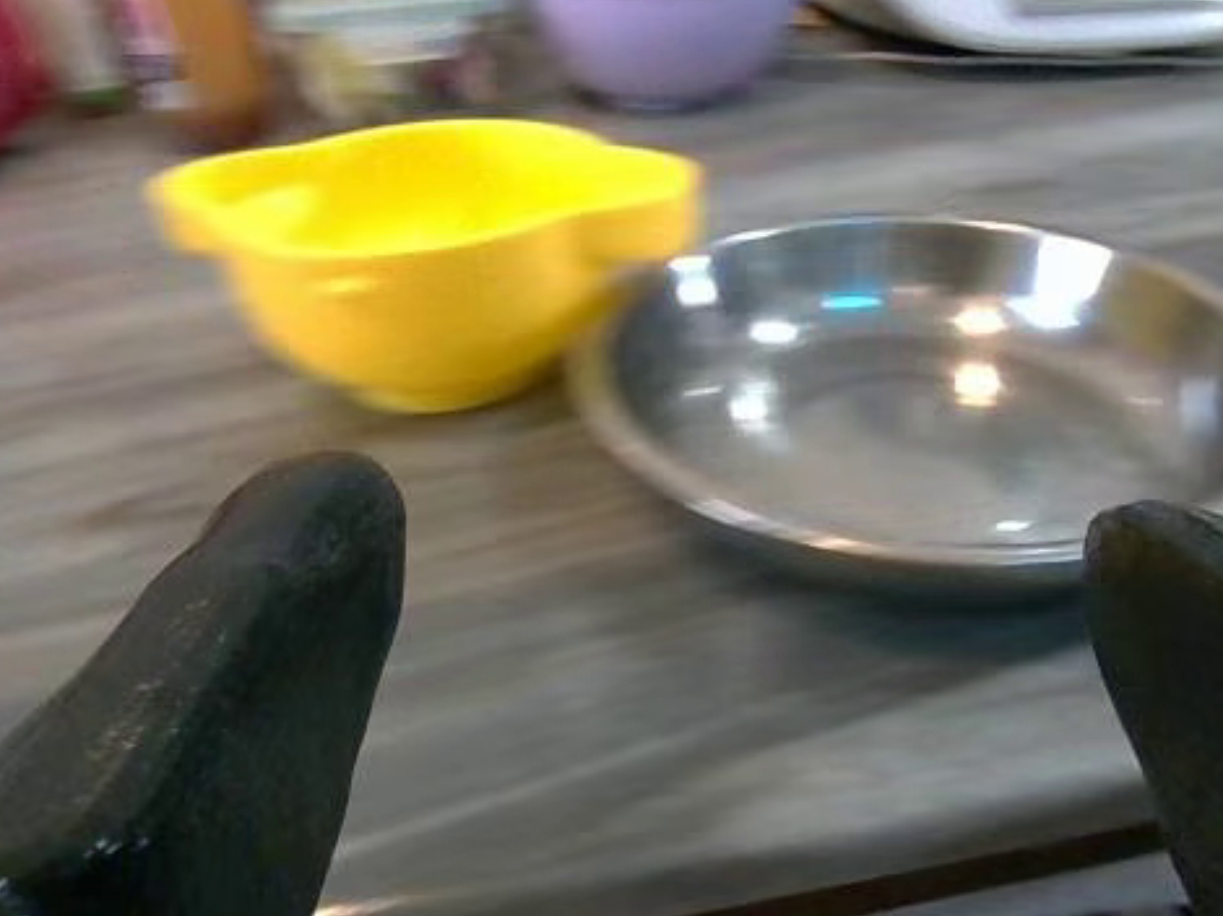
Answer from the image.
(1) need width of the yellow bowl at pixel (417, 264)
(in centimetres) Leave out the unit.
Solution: 11.7
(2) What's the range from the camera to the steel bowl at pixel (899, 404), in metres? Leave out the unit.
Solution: 0.274
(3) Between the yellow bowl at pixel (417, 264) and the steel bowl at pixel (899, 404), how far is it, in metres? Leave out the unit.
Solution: 0.126
